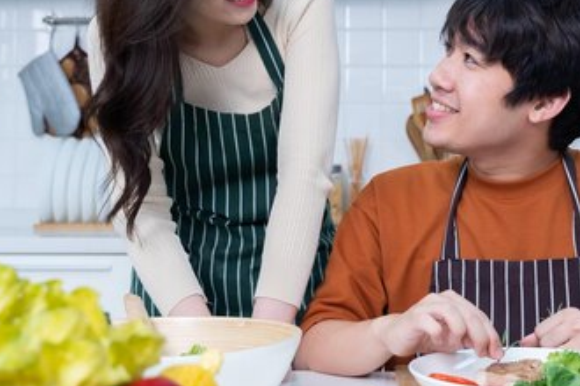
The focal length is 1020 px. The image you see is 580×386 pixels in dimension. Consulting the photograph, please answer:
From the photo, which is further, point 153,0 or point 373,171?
point 373,171

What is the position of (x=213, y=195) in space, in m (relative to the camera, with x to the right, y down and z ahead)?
(-0.13, 0.00, 1.74)

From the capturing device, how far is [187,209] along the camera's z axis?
1755 millimetres

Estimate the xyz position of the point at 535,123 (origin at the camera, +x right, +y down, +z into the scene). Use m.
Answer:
(0.38, -0.11, 1.58)

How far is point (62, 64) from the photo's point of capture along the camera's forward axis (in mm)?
3162

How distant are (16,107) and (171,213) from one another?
170 cm

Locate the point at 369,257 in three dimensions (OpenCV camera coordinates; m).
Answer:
(0.12, 0.10, 1.59)

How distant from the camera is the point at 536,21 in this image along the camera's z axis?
1.51m

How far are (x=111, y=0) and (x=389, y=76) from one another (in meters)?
1.80

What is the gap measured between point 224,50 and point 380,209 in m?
0.36

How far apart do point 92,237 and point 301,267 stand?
4.36 feet

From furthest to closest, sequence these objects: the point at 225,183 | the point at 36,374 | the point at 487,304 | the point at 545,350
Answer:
1. the point at 225,183
2. the point at 487,304
3. the point at 545,350
4. the point at 36,374

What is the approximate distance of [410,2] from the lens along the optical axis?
10.4ft

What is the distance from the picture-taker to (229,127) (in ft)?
5.56

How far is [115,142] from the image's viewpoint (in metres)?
1.54

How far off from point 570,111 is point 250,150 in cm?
52

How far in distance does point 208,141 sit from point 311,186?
0.27m

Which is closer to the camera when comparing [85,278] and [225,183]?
[225,183]

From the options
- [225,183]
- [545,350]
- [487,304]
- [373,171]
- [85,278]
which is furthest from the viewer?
[373,171]

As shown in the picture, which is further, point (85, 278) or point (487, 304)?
point (85, 278)

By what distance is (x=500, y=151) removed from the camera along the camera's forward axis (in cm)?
159

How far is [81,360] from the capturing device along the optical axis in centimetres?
58

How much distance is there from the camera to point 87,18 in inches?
127
